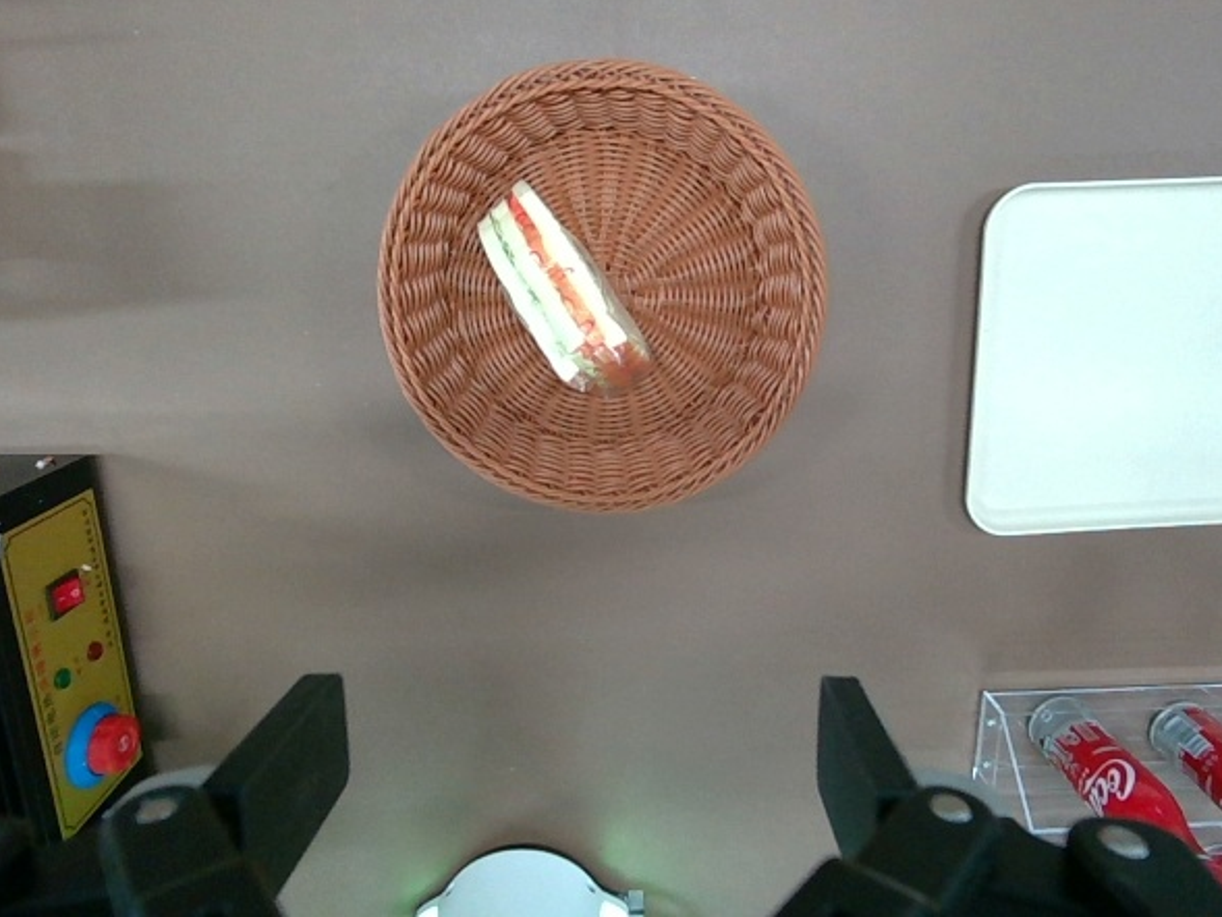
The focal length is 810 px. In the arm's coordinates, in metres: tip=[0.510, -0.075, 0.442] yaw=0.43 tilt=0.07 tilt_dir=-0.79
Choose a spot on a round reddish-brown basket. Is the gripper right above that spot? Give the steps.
Round reddish-brown basket: pixel (706, 422)
Spot straight below the gripper: (613, 362)
Gap right in the picture ≈ 0.066 m
Gap up in the picture ≈ -0.041 m
Picture right, in the arm's axes = (cos(yaw), sin(yaw)) = (cos(0.43), sin(0.43)) = (0.909, 0.417)
Picture up, in the arm's axes = (-sin(yaw), cos(yaw)) = (-0.417, 0.909)
Move = gap right × picture right + gap up × picture up = 0.066 × (0.909, 0.417) + (-0.041) × (-0.417, 0.909) = (0.077, -0.010) m
New position = tip + move = (0.510, -0.075) + (0.077, -0.010) = (0.587, -0.085) m
Distance to move = √(0.077² + (-0.010)²) = 0.078 m
Lined up (within 0.02 m)? 0.078 ≥ 0.02, so no
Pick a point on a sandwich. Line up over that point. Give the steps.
Sandwich: pixel (563, 289)
Spot straight below the gripper: (613, 362)
Gap right in the picture ≈ -0.027 m
Gap up in the picture ≈ 0.059 m
Picture right, in the arm's axes = (cos(yaw), sin(yaw)) = (cos(0.43), sin(0.43)) = (0.909, 0.417)
Picture up, in the arm's axes = (-sin(yaw), cos(yaw)) = (-0.417, 0.909)
Move = gap right × picture right + gap up × picture up = -0.027 × (0.909, 0.417) + 0.059 × (-0.417, 0.909) = (-0.049, 0.042) m
New position = tip + move = (0.510, -0.075) + (-0.049, 0.042) = (0.461, -0.033) m
Distance to move = √((-0.049)² + 0.042²) = 0.065 m
Already lined up (within 0.02 m)? 0.065 ≥ 0.02, so no
